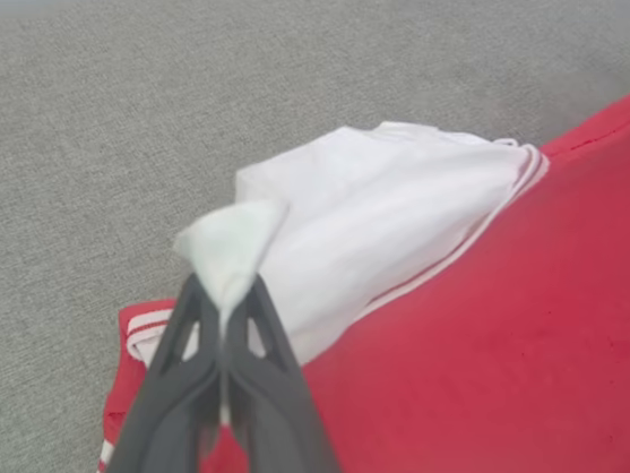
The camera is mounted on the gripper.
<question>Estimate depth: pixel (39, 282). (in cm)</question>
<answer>24.4 cm</answer>
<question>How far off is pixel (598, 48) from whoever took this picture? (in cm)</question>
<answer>44.9 cm</answer>
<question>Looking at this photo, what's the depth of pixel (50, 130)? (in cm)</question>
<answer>29.2 cm</answer>
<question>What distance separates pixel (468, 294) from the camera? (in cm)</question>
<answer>29.5 cm</answer>
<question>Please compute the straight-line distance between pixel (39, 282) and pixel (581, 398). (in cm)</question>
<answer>26.5 cm</answer>
